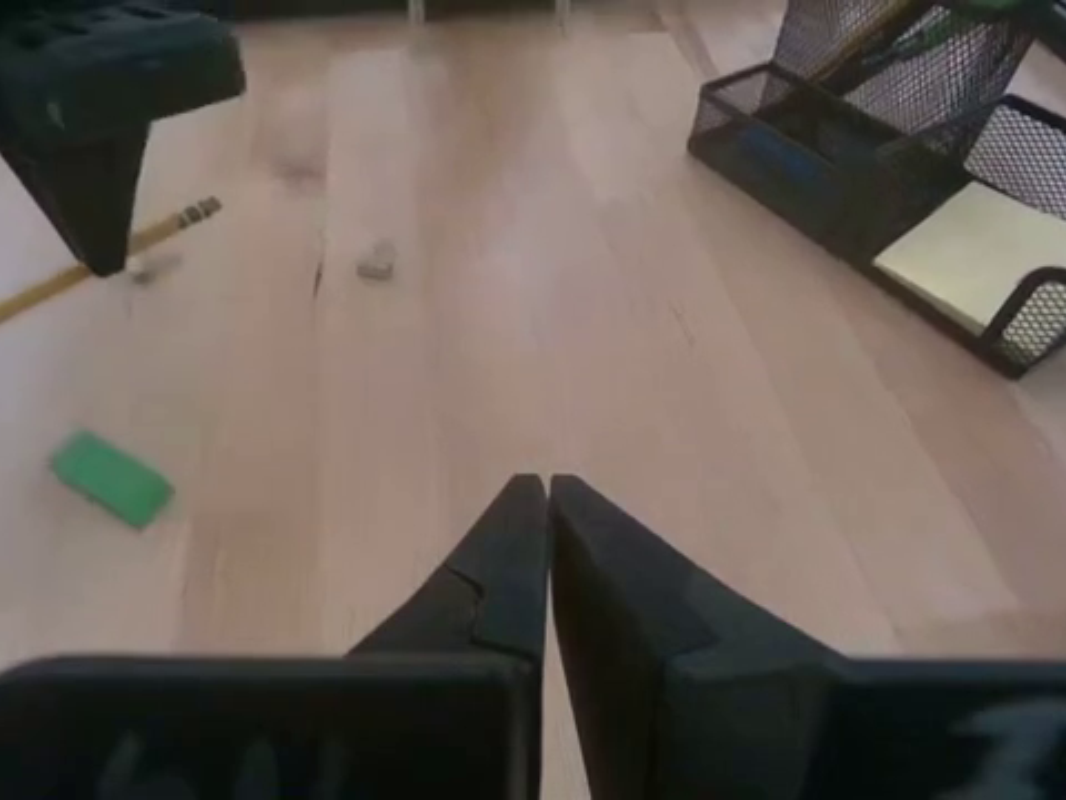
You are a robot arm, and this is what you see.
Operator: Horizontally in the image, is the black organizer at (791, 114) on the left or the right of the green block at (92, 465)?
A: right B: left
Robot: A
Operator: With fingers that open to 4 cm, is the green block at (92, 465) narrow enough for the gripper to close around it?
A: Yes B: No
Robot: A
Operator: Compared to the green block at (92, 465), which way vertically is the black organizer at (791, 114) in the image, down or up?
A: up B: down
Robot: A
